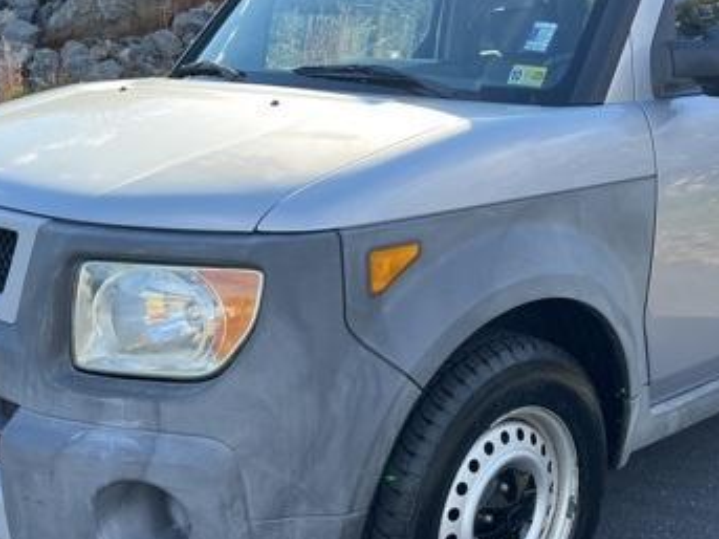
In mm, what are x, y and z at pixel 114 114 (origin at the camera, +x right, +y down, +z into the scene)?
(-664, -420, 3153)

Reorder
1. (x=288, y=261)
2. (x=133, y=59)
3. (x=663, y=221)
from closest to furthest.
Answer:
(x=288, y=261), (x=663, y=221), (x=133, y=59)

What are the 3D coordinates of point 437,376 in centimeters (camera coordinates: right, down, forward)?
(18, 25, 266)

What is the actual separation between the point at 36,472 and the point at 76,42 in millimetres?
10762

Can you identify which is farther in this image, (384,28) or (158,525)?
(384,28)

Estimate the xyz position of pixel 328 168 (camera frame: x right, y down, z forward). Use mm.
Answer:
(-68, -220, 2526)

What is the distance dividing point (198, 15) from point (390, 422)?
1088 centimetres

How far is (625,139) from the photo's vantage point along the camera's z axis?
305 centimetres

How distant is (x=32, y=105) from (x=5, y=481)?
1.38m

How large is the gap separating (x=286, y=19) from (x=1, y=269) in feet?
5.41

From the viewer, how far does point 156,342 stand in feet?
7.93

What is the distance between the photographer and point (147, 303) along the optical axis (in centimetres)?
241

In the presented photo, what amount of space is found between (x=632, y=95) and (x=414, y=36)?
0.75m

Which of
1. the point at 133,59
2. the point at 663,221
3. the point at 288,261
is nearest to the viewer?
the point at 288,261

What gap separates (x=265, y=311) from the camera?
2.35 metres

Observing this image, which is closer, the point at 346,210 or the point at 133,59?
the point at 346,210

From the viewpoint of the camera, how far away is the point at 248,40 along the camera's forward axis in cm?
398

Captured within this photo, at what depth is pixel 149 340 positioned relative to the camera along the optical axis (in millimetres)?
2419

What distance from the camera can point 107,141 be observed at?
2.85 m

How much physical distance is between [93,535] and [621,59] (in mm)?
1840

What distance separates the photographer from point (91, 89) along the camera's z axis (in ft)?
12.2

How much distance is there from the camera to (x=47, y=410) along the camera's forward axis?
2469mm

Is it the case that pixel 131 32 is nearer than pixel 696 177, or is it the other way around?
pixel 696 177
